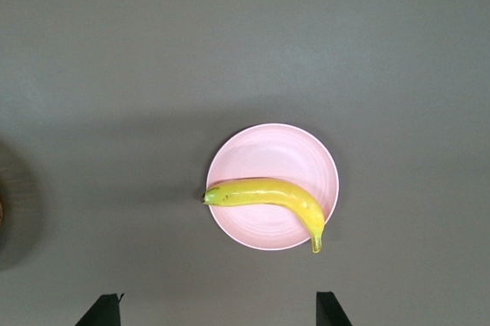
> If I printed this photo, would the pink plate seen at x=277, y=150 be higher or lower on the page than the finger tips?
Higher
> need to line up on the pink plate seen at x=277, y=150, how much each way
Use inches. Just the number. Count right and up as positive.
[2.8, 2.4]
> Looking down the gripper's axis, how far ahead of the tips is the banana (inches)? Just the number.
12.6
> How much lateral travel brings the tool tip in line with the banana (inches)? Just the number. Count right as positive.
1.5
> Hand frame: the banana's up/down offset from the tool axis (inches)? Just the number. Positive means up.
0.1
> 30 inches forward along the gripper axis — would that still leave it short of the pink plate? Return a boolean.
False
